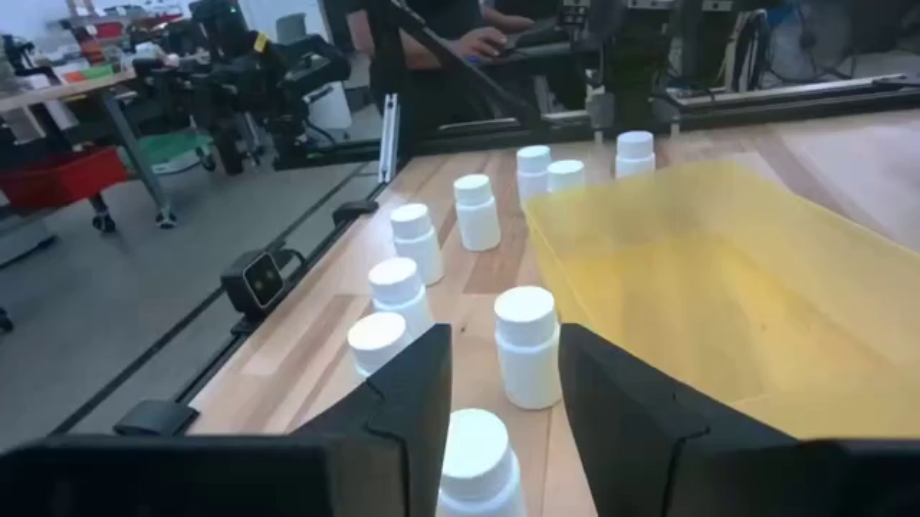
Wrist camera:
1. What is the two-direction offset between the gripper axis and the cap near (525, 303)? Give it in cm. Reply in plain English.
Go 2.6 centimetres to the right and 6.4 centimetres down.
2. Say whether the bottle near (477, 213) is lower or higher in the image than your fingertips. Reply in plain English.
In the image, the bottle near (477, 213) appears higher than the fingertips.
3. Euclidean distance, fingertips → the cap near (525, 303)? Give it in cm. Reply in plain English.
Close to 16.7 centimetres.
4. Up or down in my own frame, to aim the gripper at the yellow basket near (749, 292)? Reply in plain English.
You'd move down.
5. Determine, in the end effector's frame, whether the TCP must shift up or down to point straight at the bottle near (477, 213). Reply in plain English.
It's down.
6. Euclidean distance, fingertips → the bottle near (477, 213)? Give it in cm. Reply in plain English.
Close to 35.5 centimetres.
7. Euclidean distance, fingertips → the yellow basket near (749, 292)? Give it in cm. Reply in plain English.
Close to 31.9 centimetres.
